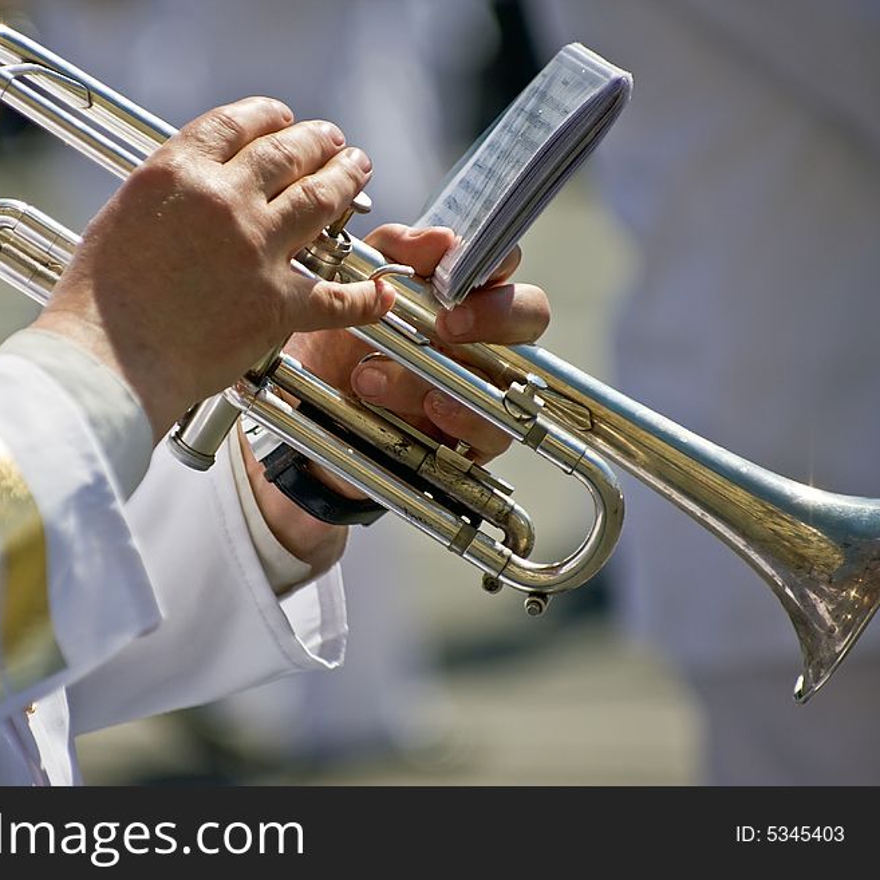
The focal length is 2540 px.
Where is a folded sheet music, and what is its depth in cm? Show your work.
Pixel: (524, 164)
Endpoints: (435, 292), (602, 59)
Apparent size = √((602 - 435)² + (292 - 59)²) = 287 px
Physical size ≈ 11.5 cm
Distance = focal length · physical size / apparent size = 2540 · 11.5 / 287 = 101.8 cm
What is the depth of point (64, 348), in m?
0.89
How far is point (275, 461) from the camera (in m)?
1.12
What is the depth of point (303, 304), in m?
0.95
